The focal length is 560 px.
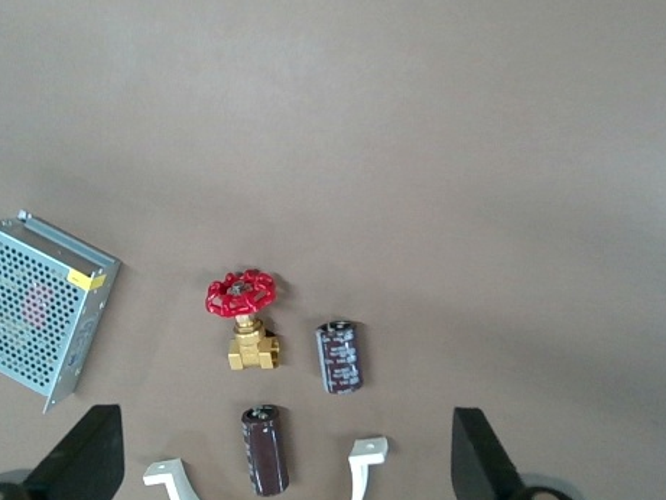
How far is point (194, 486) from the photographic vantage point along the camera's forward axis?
47.5 cm

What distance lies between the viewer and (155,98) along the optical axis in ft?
1.372

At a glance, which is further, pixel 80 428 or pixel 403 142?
pixel 403 142

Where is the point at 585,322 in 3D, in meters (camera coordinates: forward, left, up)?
(0.397, -0.177, -0.051)

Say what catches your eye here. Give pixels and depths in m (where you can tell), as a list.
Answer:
- mesh box (31, 308)
- brass valve (243, 320): 0.408 m

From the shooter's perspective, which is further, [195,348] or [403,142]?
[195,348]

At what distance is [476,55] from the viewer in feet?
1.233

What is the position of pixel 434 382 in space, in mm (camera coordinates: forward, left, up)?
(423, -75, -98)

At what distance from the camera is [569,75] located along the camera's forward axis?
14.51 inches

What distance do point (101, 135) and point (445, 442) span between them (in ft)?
1.166

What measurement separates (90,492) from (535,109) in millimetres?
347

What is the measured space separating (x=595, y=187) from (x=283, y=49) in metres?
0.237

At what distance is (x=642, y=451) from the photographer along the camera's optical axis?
40.7cm

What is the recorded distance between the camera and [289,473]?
0.458 meters

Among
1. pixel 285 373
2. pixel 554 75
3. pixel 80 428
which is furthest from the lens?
pixel 285 373

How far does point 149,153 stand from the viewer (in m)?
0.427

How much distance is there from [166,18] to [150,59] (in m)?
0.033

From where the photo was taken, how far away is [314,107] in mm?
400
